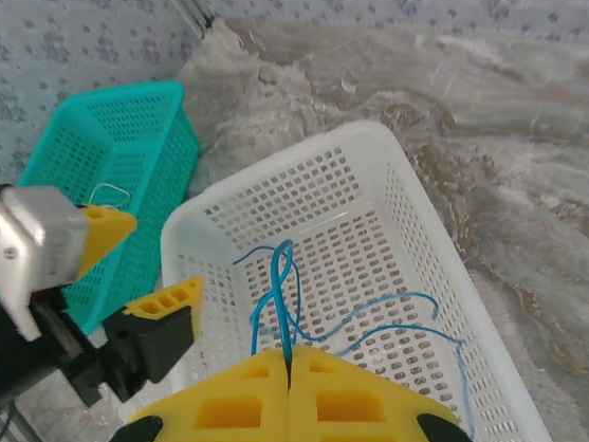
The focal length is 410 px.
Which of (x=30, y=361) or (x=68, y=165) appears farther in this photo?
(x=68, y=165)

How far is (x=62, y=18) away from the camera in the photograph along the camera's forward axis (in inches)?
24.08

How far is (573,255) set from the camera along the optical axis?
1.236 feet

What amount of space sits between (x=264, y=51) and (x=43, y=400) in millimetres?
606

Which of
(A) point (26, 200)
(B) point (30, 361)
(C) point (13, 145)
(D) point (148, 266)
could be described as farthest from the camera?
(C) point (13, 145)

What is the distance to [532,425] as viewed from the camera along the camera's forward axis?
0.255 meters

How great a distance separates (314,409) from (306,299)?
1.301ft

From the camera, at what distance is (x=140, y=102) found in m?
0.596

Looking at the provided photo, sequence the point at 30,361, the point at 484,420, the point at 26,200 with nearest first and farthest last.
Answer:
the point at 26,200 → the point at 30,361 → the point at 484,420

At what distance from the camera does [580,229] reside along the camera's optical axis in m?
0.383

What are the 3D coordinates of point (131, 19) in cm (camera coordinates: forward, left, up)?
(70.0, 28.4, 35.1)

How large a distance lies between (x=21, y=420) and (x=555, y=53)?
813 millimetres

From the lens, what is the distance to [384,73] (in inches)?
21.80

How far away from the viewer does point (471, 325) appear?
30.1cm

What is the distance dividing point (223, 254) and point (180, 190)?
14.0 centimetres

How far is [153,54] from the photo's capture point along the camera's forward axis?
2.485ft

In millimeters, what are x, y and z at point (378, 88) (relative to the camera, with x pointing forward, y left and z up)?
(547, -111, 176)

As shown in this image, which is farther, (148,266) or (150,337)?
(148,266)

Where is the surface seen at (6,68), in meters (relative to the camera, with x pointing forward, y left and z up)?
(0.574, 0.414, 0.220)

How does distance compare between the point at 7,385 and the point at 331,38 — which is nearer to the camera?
the point at 7,385

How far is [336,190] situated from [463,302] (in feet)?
0.644

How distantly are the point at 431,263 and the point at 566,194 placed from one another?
165 mm

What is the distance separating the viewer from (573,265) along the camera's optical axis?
0.373 meters
